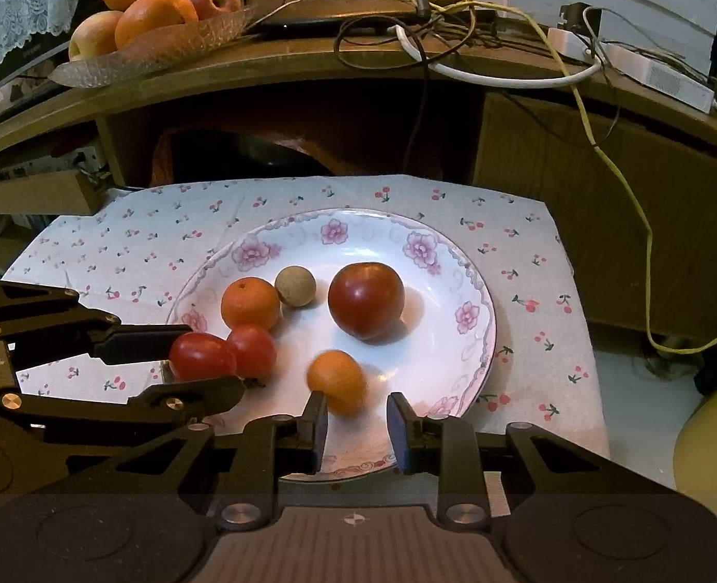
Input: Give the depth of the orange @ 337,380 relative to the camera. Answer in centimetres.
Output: It's about 14.9 cm away.
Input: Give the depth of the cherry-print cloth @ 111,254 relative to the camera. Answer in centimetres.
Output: It's about 31.2 cm away.
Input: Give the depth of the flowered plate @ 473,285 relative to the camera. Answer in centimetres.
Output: It's about 20.8 cm away.
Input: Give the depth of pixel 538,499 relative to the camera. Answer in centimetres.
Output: It's about 5.4 cm away.
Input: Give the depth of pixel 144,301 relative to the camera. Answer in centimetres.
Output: It's about 26.6 cm away.
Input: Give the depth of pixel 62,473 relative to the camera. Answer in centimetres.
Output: It's about 7.0 cm away.
